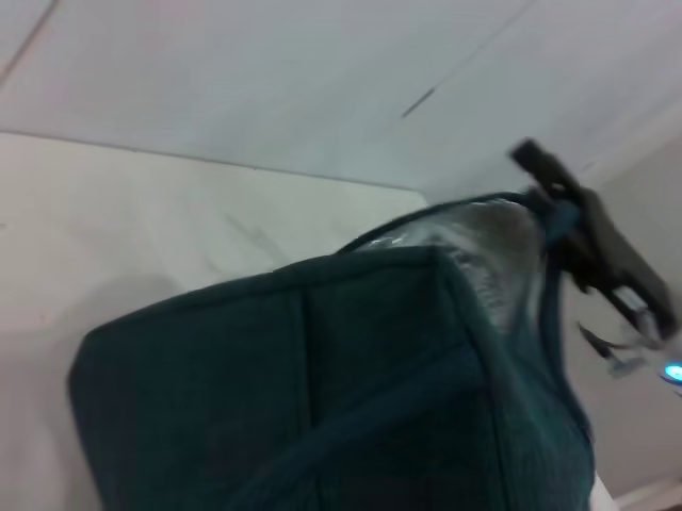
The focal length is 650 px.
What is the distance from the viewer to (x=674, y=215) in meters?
1.354

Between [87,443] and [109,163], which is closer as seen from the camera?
[87,443]

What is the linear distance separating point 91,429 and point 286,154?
34.8 centimetres

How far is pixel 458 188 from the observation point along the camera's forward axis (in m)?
0.932

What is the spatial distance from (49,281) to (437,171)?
556 millimetres

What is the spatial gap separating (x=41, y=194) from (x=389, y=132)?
35.6 centimetres

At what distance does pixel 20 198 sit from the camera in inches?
15.10

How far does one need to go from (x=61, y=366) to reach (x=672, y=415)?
142.4 centimetres

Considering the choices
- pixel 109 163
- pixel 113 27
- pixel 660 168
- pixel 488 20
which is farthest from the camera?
pixel 660 168

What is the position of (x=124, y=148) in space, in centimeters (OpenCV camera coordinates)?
(-15.3, -8.0, 47.5)

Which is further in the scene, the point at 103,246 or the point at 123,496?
the point at 103,246

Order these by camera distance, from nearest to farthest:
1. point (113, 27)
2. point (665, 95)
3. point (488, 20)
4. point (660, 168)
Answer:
point (113, 27) < point (488, 20) < point (665, 95) < point (660, 168)

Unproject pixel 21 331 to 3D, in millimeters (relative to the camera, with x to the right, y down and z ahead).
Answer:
(-161, 38, 337)

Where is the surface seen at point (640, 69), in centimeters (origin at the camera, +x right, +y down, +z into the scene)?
(38.7, -23.9, 82.7)

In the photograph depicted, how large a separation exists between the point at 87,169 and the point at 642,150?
1138 mm

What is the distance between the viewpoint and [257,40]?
0.428 meters

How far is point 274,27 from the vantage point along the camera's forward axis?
42.3 cm

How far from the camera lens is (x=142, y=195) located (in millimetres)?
465

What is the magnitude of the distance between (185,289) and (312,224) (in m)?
0.203

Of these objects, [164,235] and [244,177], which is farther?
[244,177]

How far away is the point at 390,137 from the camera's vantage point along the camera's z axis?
662mm

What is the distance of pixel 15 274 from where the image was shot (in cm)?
35.3

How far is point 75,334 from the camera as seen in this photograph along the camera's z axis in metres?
0.360
